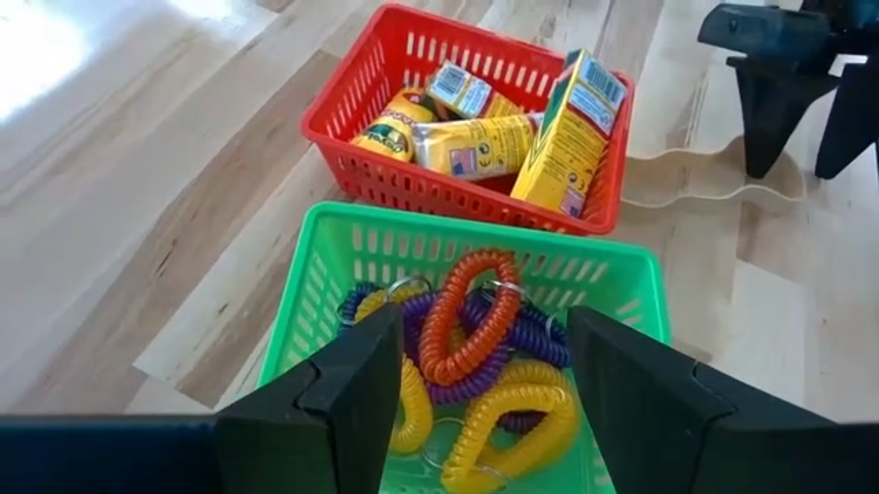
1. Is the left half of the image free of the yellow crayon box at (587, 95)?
yes
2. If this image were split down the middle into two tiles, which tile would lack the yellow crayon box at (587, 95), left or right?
left
